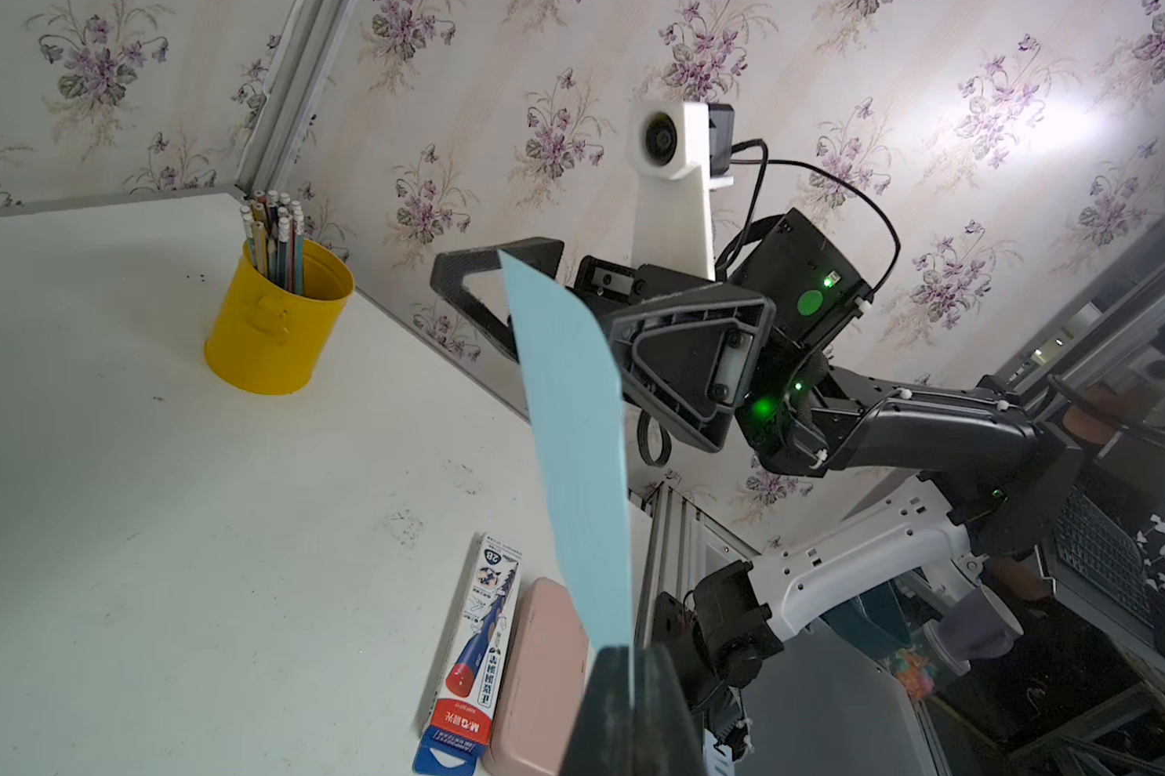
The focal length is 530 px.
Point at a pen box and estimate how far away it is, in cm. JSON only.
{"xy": [456, 735], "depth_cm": 39.5}
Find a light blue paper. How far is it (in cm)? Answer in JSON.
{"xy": [603, 601], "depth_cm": 9.4}
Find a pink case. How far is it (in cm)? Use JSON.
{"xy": [550, 647], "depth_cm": 48.7}
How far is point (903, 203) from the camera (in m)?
0.74
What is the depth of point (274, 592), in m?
0.40
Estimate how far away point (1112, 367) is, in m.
0.70
